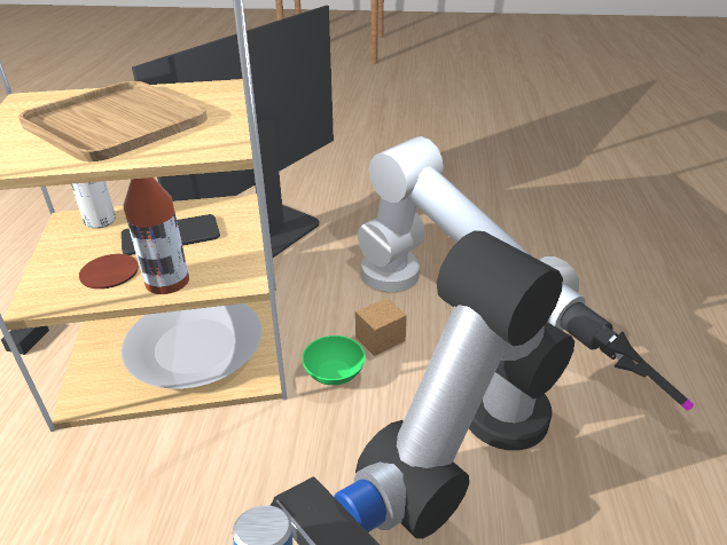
The photo places the plate seen at <190, 345> at a depth of 1.11 m.
The bowl seen at <333, 360> is at a depth of 1.10 m.
The distance of the bottle seen at <155, 236> from the coaster seen at <108, 271> is about 0.15 m.
The bowl seen at <333, 360> and point <180, 354> sit about 0.28 m from each other.
